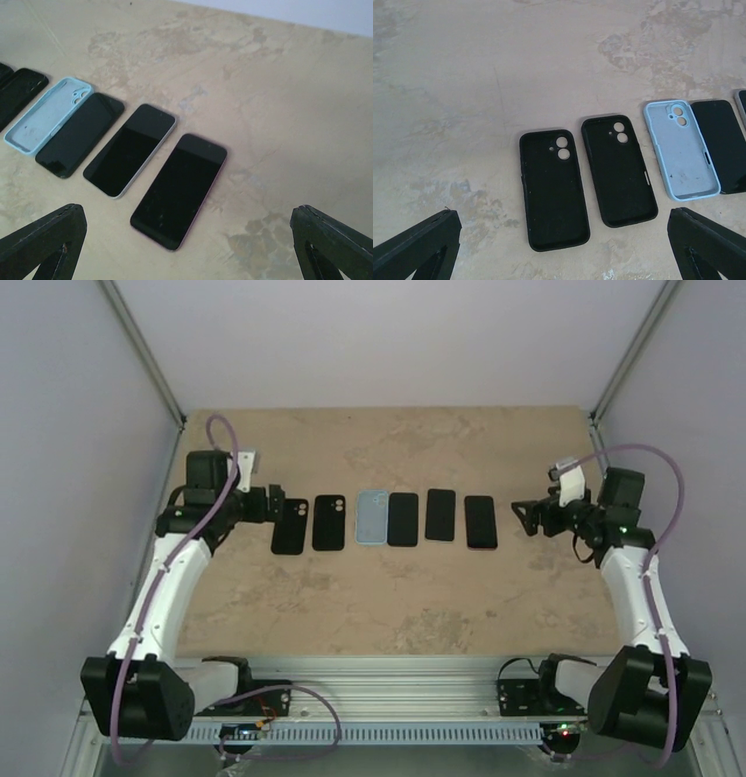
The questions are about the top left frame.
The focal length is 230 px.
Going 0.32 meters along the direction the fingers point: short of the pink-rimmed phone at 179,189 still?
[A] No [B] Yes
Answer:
[A]
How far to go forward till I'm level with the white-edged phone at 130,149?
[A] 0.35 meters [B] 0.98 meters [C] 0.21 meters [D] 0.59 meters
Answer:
[C]
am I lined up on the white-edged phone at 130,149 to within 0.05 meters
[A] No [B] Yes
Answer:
[A]
